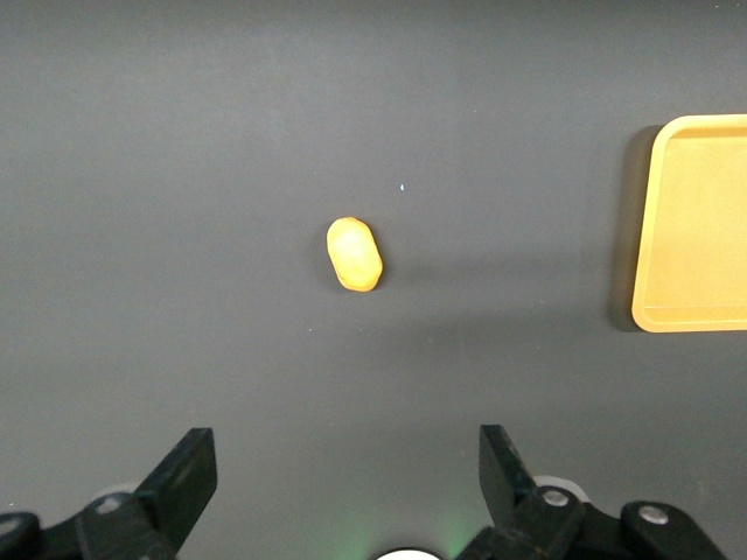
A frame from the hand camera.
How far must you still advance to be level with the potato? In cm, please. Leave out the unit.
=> 37
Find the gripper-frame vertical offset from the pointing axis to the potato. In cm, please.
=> 7 up
